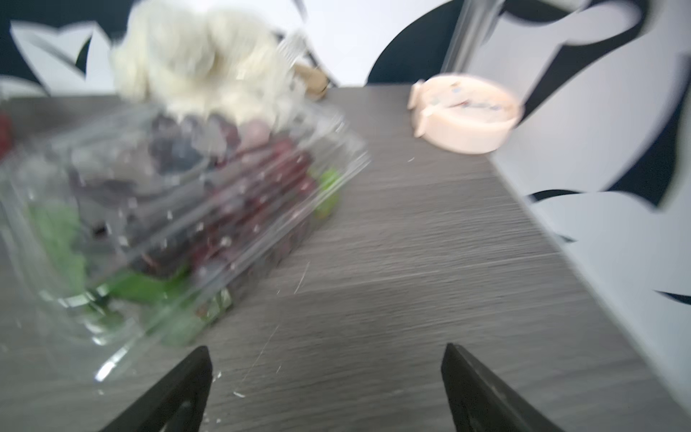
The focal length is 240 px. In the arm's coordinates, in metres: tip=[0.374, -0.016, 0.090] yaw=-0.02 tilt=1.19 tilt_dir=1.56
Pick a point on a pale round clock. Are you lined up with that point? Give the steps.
Pale round clock: at (466, 119)
Spot straight below the gripper: (333, 391)
Error right in the picture ≈ 0.157 m
Error up in the picture ≈ 0.252 m
Picture right, in the arm's axes = (cos(yaw), sin(yaw)) = (cos(-0.02), sin(-0.02)) = (1.000, -0.020)
Picture up, in the arm's axes = (-sin(yaw), cos(yaw)) = (0.020, 1.000)
Move = error right * picture right + error up * picture up = 0.157 * (1.000, -0.020) + 0.252 * (0.020, 1.000) = (0.162, 0.249) m
New position = tip + move = (0.374, -0.016) + (0.162, 0.249) = (0.536, 0.233) m
Distance to move = sqrt(0.162^2 + 0.249^2) = 0.297 m
Lined up (within 0.02 m)? 0.297 >= 0.02, so no
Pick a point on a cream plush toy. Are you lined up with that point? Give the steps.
Cream plush toy: at (198, 63)
Spot straight below the gripper: (333, 391)
Error right in the picture ≈ -0.118 m
Error up in the picture ≈ 0.203 m
Picture right, in the arm's axes = (cos(yaw), sin(yaw)) = (cos(-0.02), sin(-0.02)) = (1.000, -0.020)
Picture up, in the arm's axes = (-sin(yaw), cos(yaw)) = (0.020, 1.000)
Move = error right * picture right + error up * picture up = -0.118 * (1.000, -0.020) + 0.203 * (0.020, 1.000) = (-0.114, 0.205) m
New position = tip + move = (0.374, -0.016) + (-0.114, 0.205) = (0.260, 0.189) m
Distance to move = sqrt((-0.114)^2 + 0.205^2) = 0.235 m
Lined up (within 0.02 m)? 0.235 >= 0.02, so no
